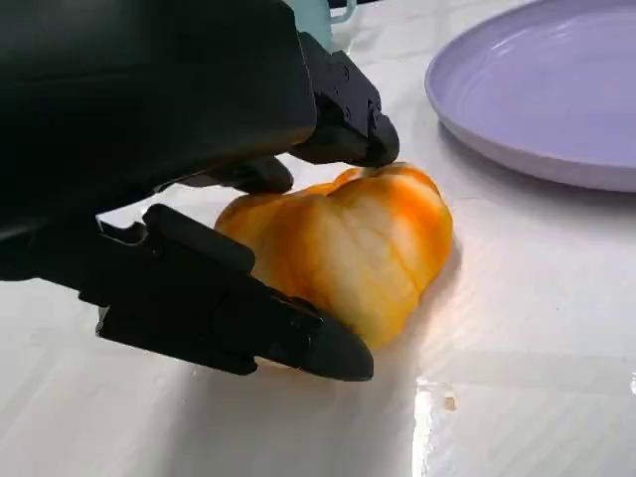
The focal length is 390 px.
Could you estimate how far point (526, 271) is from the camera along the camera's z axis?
5.87 inches

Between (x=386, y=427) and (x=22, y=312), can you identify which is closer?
(x=386, y=427)

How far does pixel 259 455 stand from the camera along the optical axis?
5.09 inches

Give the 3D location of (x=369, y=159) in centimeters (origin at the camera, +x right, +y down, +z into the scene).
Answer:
(1.7, -3.0, 14.6)

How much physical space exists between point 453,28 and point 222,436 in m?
0.354

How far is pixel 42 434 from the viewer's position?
0.526ft

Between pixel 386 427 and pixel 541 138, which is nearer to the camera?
pixel 386 427

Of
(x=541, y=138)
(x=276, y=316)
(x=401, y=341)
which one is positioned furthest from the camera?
(x=541, y=138)

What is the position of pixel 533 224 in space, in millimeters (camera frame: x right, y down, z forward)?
(88, -7, 164)

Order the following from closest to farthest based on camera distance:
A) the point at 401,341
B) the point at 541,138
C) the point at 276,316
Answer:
the point at 276,316 < the point at 401,341 < the point at 541,138

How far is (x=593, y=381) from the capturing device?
0.381ft

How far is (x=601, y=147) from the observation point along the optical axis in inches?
7.17

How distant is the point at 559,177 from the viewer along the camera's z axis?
5.97 inches

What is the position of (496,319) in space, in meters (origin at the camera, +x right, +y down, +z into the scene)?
(0.062, 0.029, 0.139)

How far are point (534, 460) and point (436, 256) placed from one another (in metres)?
0.068

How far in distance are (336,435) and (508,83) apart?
0.222 meters

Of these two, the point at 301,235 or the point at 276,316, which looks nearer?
the point at 276,316

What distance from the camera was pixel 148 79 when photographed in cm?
6.1

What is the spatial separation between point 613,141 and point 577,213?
5.2 cm

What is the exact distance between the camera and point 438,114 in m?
0.196

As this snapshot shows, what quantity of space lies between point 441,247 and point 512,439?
6.5 centimetres

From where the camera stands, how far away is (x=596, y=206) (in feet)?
0.529

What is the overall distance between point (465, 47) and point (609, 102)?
0.091 m
